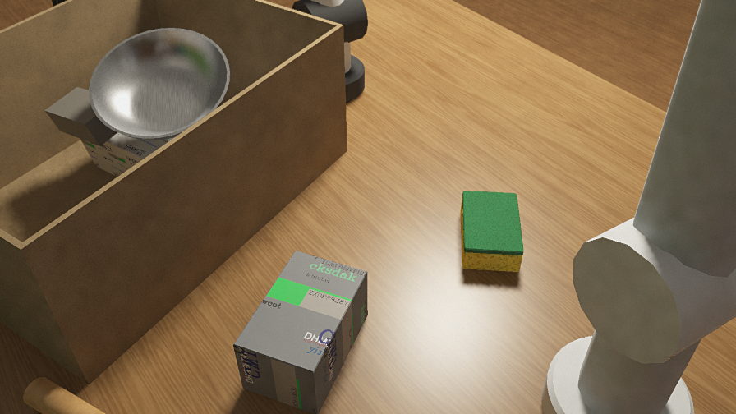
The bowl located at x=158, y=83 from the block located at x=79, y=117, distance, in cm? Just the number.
8.8
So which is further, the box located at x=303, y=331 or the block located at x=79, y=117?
block
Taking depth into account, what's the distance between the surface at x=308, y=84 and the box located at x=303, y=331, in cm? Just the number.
27.9
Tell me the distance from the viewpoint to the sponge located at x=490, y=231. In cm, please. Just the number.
68.4
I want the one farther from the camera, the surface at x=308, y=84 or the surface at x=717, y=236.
surface at x=308, y=84
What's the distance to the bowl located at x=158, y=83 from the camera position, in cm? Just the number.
71.7
